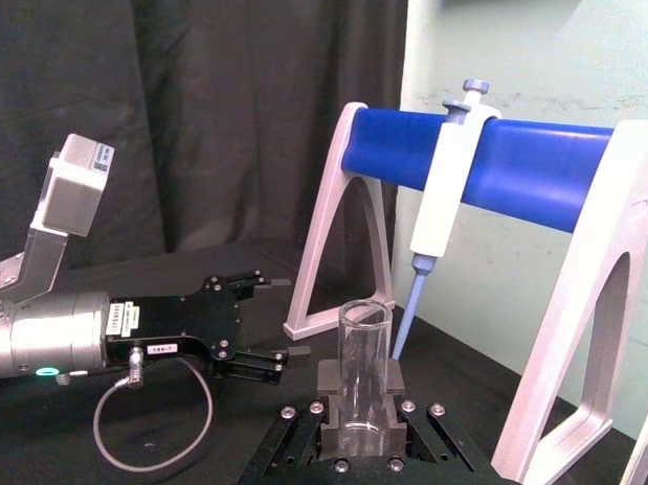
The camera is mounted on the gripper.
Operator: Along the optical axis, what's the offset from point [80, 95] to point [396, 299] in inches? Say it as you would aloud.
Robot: seventeen inches
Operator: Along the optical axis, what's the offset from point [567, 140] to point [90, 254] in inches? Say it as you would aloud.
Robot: sixteen inches
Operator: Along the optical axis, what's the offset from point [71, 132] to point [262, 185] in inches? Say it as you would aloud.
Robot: eight inches
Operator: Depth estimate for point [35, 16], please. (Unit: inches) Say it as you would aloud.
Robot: twenty-one inches
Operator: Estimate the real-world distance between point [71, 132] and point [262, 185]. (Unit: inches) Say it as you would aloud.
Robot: thirteen inches
